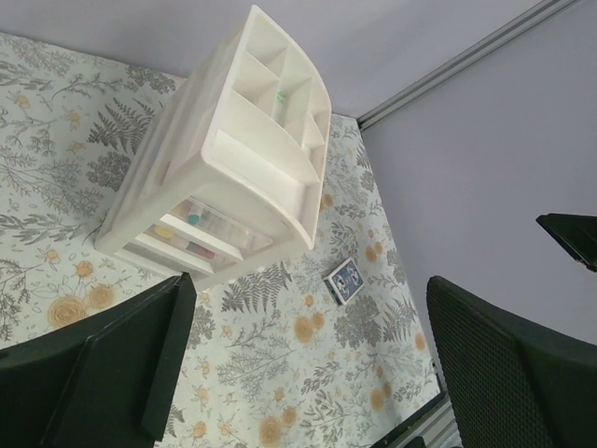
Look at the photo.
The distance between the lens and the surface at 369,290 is 0.858 meters.
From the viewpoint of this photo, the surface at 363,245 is 0.895 meters away.
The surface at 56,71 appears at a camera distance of 0.552 meters.
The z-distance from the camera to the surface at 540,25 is 0.801 meters.
